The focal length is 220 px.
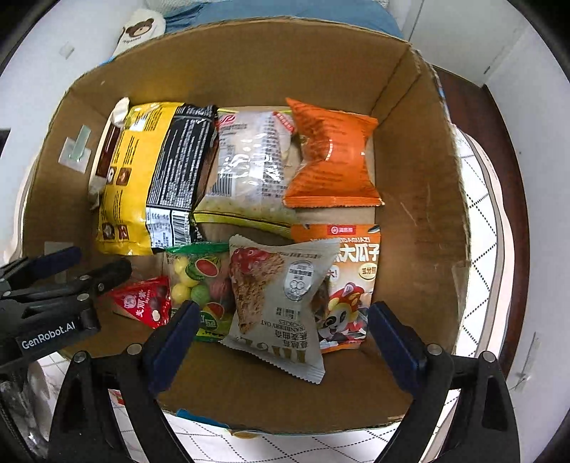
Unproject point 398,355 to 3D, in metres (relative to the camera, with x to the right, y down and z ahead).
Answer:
(0.047, 0.047, 0.074)

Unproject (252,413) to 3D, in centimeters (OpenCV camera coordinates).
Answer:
(-1.8, 9.9, 10.0)

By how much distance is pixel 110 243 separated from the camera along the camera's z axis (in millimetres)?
180

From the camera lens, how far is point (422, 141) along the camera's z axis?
0.126 m

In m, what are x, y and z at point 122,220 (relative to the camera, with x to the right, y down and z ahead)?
(-0.154, -0.020, 0.173)

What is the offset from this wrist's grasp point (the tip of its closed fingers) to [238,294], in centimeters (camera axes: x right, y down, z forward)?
(-3.4, 0.2, 3.1)

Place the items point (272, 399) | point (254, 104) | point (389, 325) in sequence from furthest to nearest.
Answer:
point (254, 104), point (272, 399), point (389, 325)

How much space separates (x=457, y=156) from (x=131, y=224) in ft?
0.860

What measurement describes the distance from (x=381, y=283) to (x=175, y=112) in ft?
0.846

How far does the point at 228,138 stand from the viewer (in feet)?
0.533

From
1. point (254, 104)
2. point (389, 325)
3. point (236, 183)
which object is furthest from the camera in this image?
point (254, 104)

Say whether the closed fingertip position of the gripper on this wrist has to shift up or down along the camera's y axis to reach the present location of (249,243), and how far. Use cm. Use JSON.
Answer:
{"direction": "up", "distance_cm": 3.5}

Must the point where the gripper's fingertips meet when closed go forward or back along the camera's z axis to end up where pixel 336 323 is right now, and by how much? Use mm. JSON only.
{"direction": "forward", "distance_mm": 44}

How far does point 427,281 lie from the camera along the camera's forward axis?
4.94 inches

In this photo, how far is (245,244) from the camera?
178mm

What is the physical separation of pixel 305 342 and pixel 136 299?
15.6 cm

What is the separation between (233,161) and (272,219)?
5.7 cm

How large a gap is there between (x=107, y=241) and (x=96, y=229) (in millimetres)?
22

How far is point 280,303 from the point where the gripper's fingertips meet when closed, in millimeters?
13

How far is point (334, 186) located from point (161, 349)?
0.154 m

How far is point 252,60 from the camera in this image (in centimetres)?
14.6

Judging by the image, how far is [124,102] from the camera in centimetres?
16.9

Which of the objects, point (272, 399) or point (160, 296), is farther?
point (160, 296)

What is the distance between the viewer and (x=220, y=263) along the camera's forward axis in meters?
0.185

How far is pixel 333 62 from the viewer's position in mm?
142

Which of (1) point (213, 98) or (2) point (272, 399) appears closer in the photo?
(2) point (272, 399)

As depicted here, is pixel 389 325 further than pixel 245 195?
No
